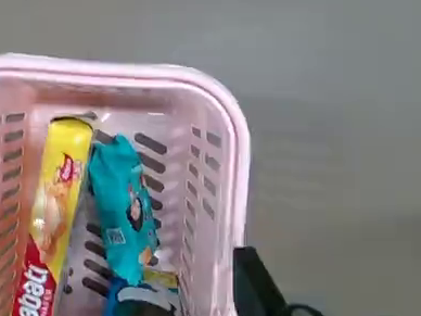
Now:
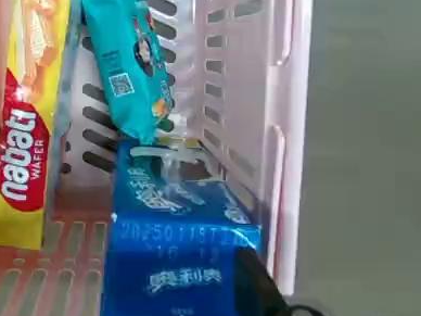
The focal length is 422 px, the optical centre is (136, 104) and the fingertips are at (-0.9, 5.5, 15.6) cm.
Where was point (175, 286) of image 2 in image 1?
out of view
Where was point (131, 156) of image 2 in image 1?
[118, 301]
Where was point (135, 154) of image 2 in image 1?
[121, 298]
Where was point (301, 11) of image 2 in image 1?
[235, 233]
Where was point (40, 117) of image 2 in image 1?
[51, 273]
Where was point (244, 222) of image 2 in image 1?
out of view
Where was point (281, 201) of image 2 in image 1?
out of view
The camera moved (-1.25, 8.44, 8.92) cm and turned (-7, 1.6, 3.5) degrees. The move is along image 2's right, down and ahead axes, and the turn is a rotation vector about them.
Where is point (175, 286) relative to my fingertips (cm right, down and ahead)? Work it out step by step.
Same point in image 1: out of view, so can't triangulate
Depth ≈ 16.4 cm
Right of the camera = (x - centre x) × depth / focal length = (175 - 136) × 16.4 / 422 = 1.5 cm
Down from the camera = (y - centre y) × depth / focal length = (286 - 104) × 16.4 / 422 = 7.1 cm
Offset = (right, down, depth) - fingertips = (1.5, 7.1, 16.4) - (-0.9, 5.5, 15.6) = (2.4, 1.6, 0.8) cm
Would the fingertips close on that exact spot? maybe
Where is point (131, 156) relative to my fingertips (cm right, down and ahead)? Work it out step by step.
Same point in image 1: (118, 301)
Lens distortion: small
Corrected for the turn = (118, 301) rotated by (7, -1.6, -3.5) degrees = (117, 243)
Parallax in y = 243 - 156 = 87 px
Pixels from centre = 243 - 104 = 139 px
Depth = (focal length × move down - pixels from centre × move ahead) / parallax = (422 × 8.44 - 139 × 8.92) / 87 = (3561.68 - 1239.88) / 87 = 2321.8 / 87 = 26.7 cm
Right of the camera = (x - centre x) × depth / focal length = (131 - 136) × 26.7 / 422 = -0.3 cm
Down from the camera = (y - centre y) × depth / focal length = (156 - 104) × 26.7 / 422 = 3.3 cm
Offset = (right, down, depth) - fingertips = (-0.3, 3.3, 26.7) - (-0.9, 5.5, 15.6) = (0.6, -2.2, 11.1) cm
Would the fingertips close on that exact spot? no
